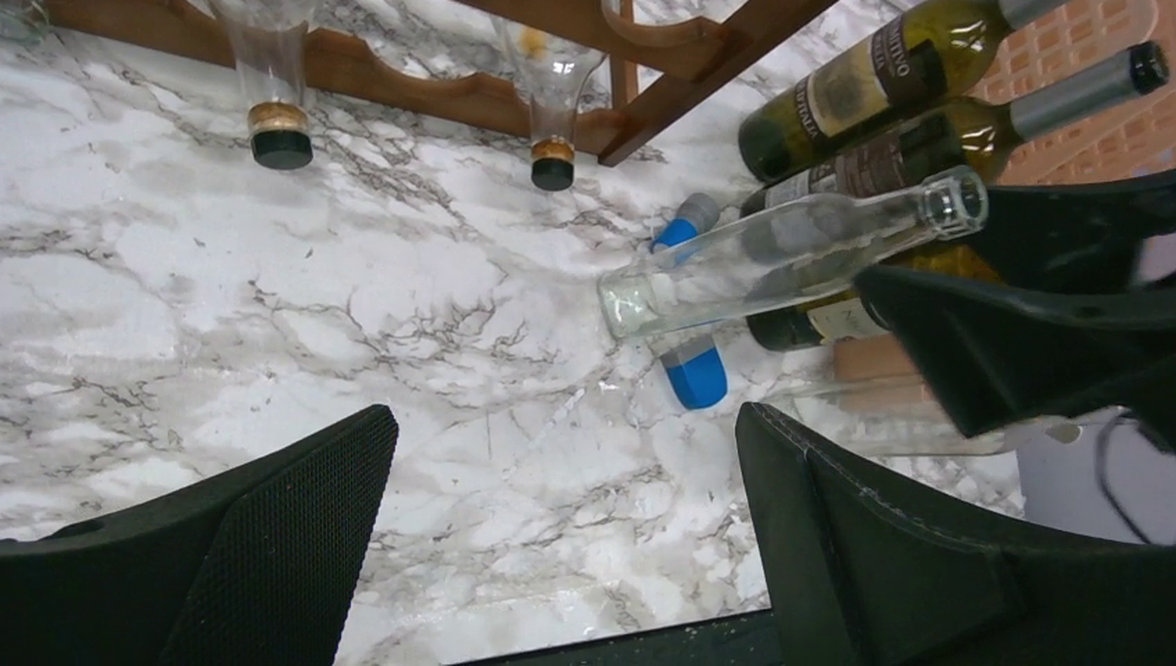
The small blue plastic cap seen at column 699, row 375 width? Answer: Somewhere near 0.044 m.
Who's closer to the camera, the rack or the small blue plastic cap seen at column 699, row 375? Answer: Closer: the rack
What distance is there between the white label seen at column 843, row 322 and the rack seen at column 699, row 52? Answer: Close to 0.230 m.
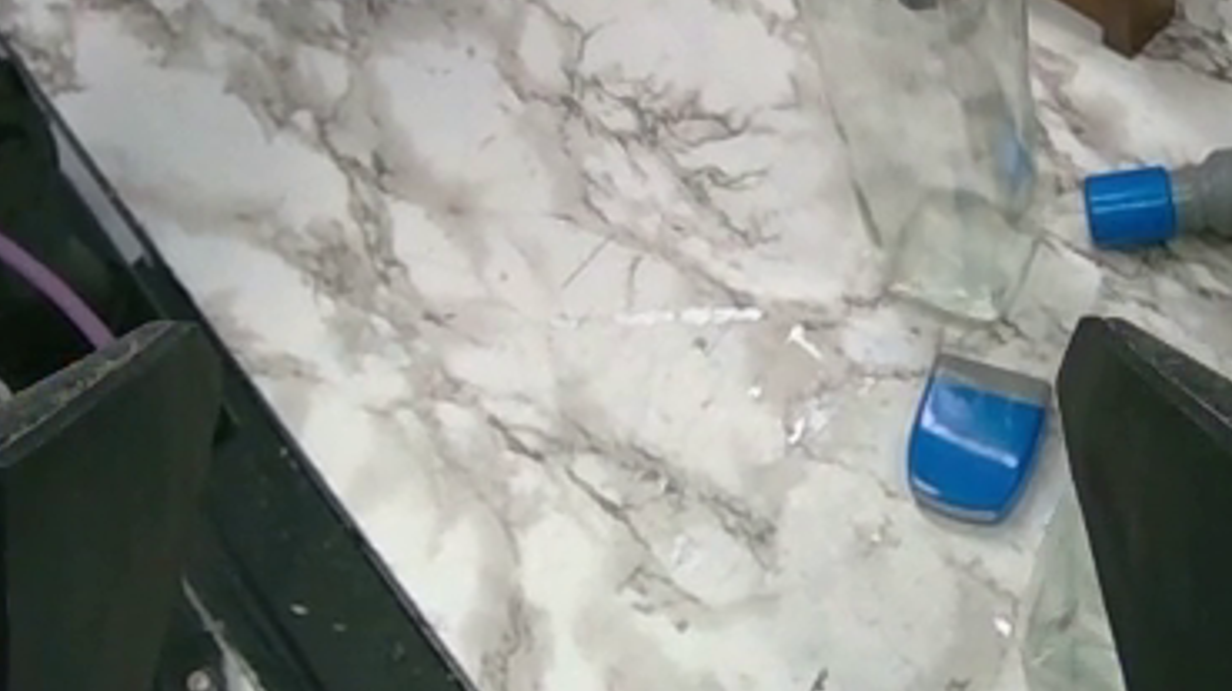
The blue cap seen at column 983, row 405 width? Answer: Somewhere near 0.042 m.
